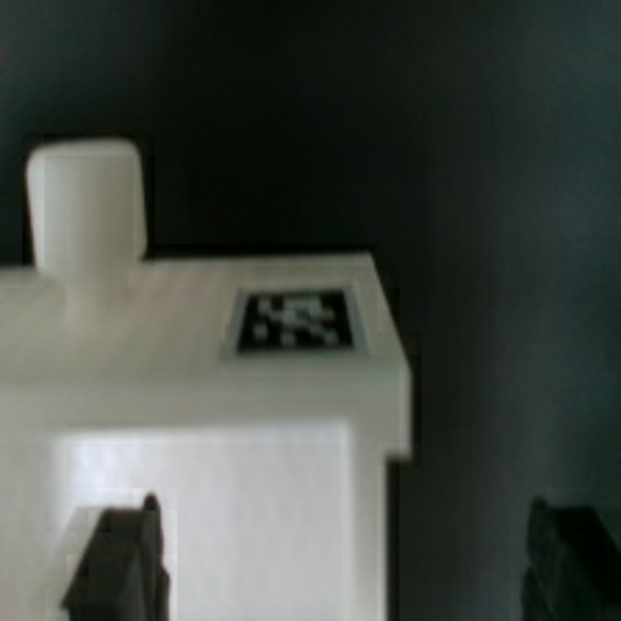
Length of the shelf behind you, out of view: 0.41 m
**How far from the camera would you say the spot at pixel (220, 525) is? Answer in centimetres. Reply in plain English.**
Approximately 11.6 cm.

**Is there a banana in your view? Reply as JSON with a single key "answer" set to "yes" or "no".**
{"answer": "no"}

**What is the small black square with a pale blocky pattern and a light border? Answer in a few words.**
A printed fiducial marker

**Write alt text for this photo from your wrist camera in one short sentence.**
A white box-like object with a knob and a square marker on top, against a dark background.

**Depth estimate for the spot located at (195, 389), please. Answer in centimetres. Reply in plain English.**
That's 6.3 cm.

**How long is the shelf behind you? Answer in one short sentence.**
The shelf behind me is 0.41 m long.

